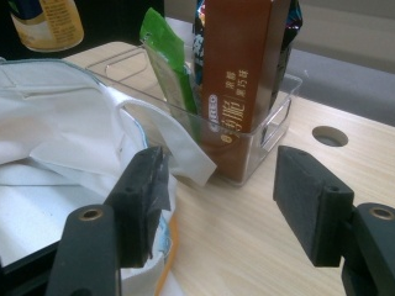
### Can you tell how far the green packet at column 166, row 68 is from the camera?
0.273 metres or so.

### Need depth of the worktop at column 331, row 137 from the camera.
0.400 metres.

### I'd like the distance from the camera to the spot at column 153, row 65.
0.320 metres or so.

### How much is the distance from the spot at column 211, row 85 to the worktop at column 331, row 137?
The distance is about 0.244 metres.

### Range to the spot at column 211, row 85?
0.249 metres, roughly.

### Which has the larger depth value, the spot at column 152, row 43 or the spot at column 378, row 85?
The spot at column 378, row 85, it's more distant.

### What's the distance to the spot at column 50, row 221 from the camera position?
The camera is 0.266 metres from the spot at column 50, row 221.

